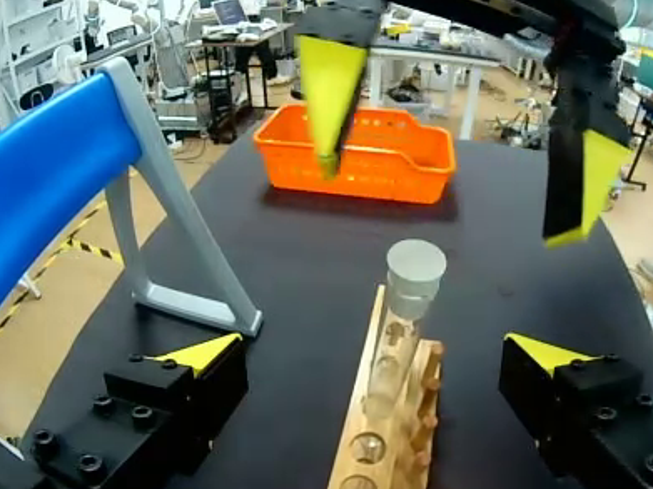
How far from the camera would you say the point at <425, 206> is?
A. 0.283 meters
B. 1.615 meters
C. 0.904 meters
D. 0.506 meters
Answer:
D
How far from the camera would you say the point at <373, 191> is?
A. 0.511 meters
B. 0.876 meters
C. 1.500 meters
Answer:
A
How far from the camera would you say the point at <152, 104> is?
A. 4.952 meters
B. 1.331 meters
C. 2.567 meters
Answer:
C
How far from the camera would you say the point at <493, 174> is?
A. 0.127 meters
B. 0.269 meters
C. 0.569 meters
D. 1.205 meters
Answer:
C
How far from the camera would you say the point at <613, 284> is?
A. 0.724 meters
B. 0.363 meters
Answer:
B
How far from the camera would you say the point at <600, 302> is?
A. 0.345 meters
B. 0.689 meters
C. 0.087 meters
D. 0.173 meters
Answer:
A
